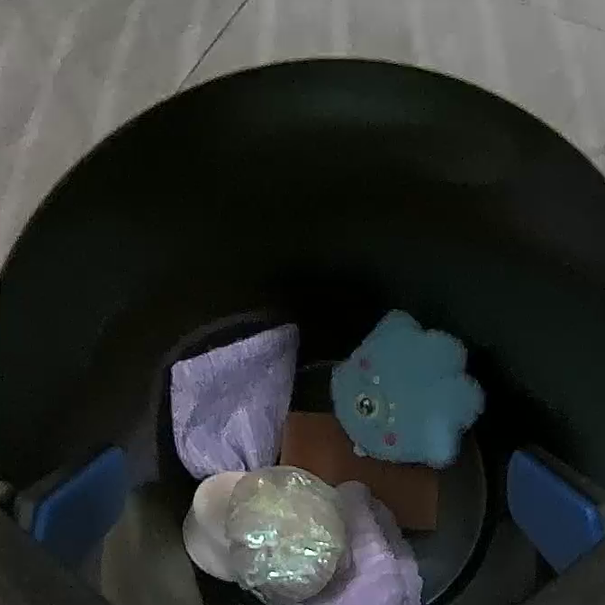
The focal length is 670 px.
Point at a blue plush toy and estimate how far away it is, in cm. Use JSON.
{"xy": [405, 400], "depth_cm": 37.9}
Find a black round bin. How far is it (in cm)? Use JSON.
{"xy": [325, 196], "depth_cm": 30.4}
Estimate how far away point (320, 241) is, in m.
0.341
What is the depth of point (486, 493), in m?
0.405
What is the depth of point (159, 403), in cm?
34.7
